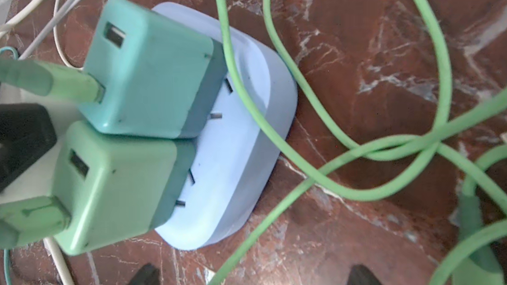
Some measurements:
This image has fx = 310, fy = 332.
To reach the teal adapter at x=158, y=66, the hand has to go left.
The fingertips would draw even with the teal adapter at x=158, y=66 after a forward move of 4 centimeters.
